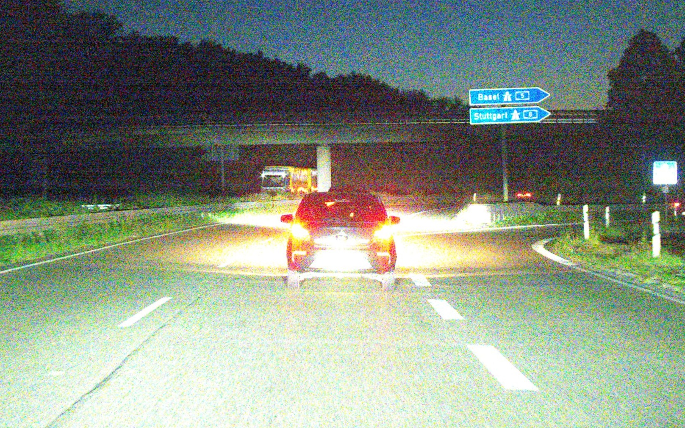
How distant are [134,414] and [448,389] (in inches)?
105

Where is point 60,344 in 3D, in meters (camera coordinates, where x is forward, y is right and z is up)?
(13.76, -2.68, -1.24)

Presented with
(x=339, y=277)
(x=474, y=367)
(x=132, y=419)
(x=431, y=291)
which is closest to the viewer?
(x=132, y=419)

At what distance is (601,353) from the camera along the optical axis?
45.3 ft

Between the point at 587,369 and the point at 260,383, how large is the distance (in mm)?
3057

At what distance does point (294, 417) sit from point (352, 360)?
135 inches

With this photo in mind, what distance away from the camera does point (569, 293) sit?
71.3 feet

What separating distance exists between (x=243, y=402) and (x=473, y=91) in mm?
58493

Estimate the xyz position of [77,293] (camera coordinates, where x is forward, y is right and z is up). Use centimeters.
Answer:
(2021, -369, -110)

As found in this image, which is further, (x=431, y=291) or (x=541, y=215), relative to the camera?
(x=541, y=215)

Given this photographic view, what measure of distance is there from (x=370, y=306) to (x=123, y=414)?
9282 mm

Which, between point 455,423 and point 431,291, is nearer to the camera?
point 455,423

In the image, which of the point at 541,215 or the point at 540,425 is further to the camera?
the point at 541,215

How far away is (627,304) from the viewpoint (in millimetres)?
19859

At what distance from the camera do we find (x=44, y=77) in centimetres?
7792

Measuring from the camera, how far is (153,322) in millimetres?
16208

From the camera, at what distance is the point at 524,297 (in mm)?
20815

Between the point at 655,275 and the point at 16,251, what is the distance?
12.5m

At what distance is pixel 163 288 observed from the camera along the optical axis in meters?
21.5

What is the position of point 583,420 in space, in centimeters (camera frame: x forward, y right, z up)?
(968, 160, -136)

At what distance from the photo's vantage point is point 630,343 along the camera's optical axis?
14.7 m

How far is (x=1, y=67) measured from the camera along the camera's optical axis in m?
73.4

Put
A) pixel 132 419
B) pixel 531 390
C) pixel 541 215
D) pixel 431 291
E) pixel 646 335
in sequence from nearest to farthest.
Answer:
pixel 132 419 < pixel 531 390 < pixel 646 335 < pixel 431 291 < pixel 541 215
